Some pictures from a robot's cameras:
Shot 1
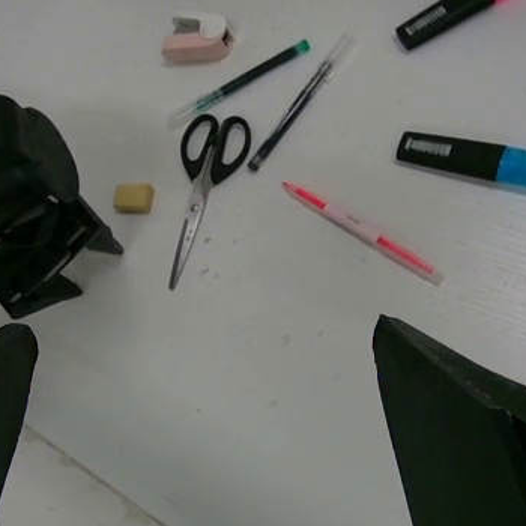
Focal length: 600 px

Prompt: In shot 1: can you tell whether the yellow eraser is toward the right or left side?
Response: left

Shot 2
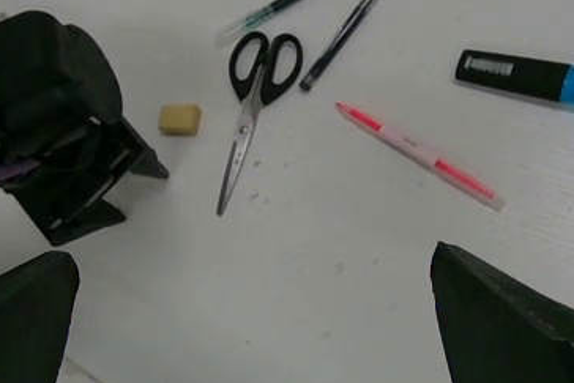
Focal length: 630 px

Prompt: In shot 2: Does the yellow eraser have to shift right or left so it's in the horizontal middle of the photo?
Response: right

